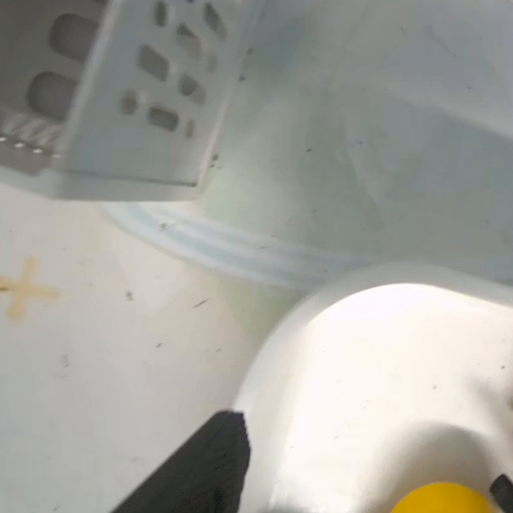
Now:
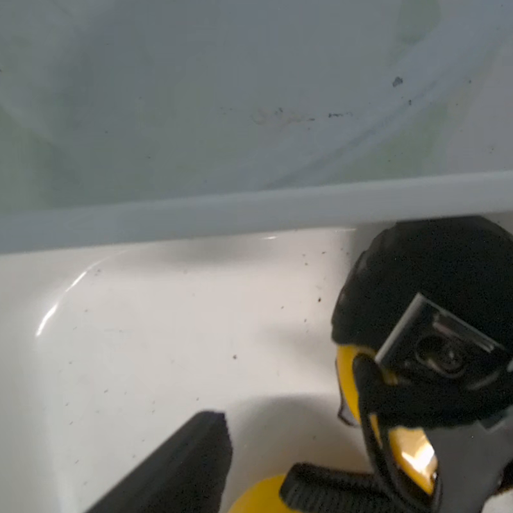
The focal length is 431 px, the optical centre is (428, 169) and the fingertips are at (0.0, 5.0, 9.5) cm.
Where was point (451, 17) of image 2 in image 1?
out of view
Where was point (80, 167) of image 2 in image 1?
[388, 223]
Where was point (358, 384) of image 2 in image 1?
out of view
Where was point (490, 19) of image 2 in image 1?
out of view
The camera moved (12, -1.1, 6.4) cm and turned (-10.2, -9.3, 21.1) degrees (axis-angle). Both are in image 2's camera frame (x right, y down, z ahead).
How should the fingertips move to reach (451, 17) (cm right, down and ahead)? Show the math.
Match in image 1: out of view, so can't triangulate
Estimated depth ≈ 12.7 cm
Right of the camera ≈ 0.7 cm
Down from the camera ≈ -4.2 cm
Offset = (right, down, depth) - fingertips = (0.7, -4.2, 12.7) - (0.0, 5.0, 9.5) = (0.7, -9.2, 3.2) cm
Between the fingers? no
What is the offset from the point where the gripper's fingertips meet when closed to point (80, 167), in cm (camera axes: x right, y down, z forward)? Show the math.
Match in image 1: (388, 223)
Lens distortion: small
Corrected for the turn = (388, 223) rotated by (10.2, 9.3, -21.1) degrees = (465, 145)
Shift in x = 465 - 80 = 385 px
Pixels from centre = 465 - 428 = 37 px
Depth = (focal length * move right - pixels from centre * move ahead) / shift = (431 * 12 - 37 * 6.4) / 385 = (5172 - 236.8) / 385 = 4935.2 / 385 = 12.8 cm
Right of the camera = (x - centre x) * depth / focal length = (80 - 428) * 12.8 / 431 = -10.3 cm
Down from the camera = (y - centre y) * depth / focal length = (167 - 169) * 12.8 / 431 = -0.1 cm
Offset = (right, down, depth) - fingertips = (-10.3, -0.1, 12.8) - (0.0, 5.0, 9.5) = (-10.3, -5.1, 3.3) cm
Between the fingers? no
